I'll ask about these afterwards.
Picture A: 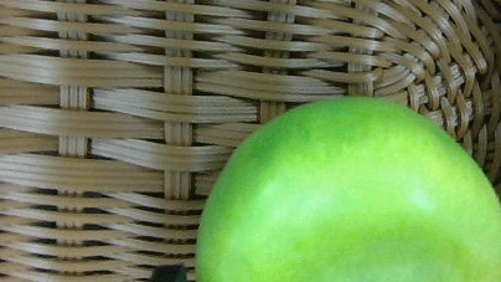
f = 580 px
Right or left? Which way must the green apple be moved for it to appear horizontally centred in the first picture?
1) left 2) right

1

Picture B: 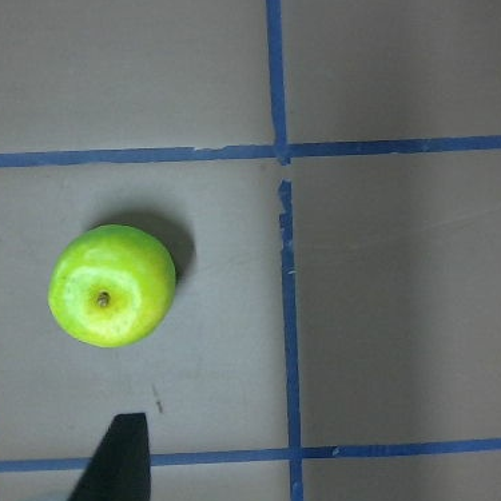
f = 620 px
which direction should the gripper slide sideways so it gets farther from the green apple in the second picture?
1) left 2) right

2

